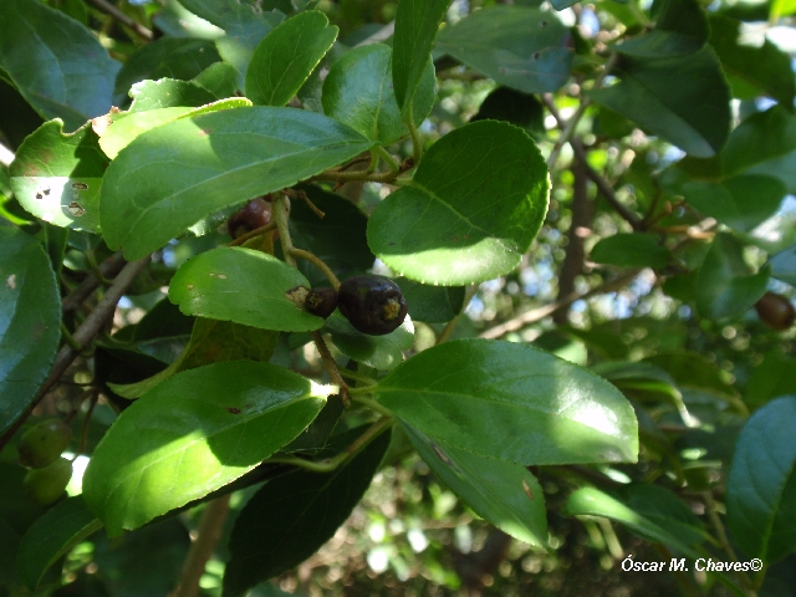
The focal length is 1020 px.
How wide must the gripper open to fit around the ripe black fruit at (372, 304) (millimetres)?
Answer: 9 mm
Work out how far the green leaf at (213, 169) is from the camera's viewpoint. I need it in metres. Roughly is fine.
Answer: 0.14 m
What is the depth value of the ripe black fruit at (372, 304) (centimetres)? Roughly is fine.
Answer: 15 cm
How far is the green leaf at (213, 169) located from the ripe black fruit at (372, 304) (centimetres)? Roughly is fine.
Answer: 3 cm
